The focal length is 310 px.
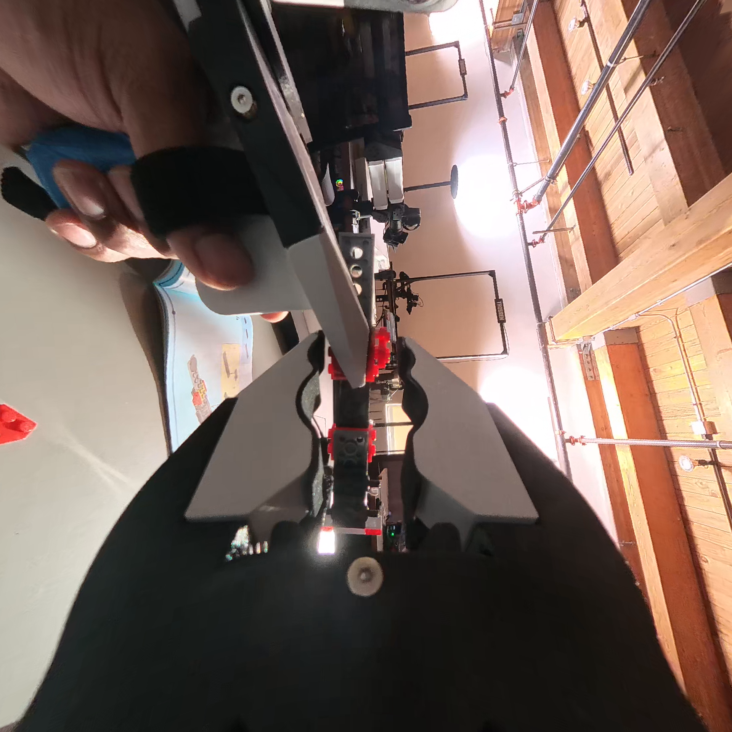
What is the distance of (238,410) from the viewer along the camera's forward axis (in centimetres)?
8.9

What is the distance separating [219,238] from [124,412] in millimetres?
153

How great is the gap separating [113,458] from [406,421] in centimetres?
384.9

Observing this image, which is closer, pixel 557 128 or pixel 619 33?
pixel 619 33

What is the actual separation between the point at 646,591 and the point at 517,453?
4.73 metres

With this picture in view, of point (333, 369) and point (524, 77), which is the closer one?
point (333, 369)

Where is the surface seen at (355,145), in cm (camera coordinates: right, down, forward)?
(-4.8, -104.1, 144.9)

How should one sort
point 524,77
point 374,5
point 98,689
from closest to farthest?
point 98,689 → point 374,5 → point 524,77

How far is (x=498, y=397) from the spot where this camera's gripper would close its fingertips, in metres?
4.13

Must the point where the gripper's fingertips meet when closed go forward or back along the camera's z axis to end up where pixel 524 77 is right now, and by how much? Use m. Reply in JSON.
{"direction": "forward", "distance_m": 4.465}

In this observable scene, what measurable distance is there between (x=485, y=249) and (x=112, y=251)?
4723 millimetres

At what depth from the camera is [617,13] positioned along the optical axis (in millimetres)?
2787

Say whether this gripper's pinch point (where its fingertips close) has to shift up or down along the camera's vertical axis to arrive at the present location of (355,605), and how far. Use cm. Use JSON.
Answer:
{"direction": "down", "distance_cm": 5.2}

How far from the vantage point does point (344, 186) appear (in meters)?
1.23

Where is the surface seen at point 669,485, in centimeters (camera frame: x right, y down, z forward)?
(288.6, 113.7, 292.3)

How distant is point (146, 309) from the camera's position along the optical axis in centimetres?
21.5

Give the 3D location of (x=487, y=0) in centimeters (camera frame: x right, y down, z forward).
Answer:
(187.6, -565.1, 474.4)

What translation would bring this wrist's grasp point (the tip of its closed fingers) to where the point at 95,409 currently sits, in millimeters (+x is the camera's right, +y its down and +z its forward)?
(-152, 40, 22)

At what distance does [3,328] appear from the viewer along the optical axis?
5.40 inches

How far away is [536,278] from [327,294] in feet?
15.64

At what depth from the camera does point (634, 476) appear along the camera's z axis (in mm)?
3000

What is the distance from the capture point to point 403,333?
4.00 meters

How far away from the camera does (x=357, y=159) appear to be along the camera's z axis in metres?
1.44

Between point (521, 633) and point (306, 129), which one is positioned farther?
point (306, 129)

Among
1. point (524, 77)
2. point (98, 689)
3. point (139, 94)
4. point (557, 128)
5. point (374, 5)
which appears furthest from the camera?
point (524, 77)

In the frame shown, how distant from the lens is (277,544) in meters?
0.06

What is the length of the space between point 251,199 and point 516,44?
7213 mm
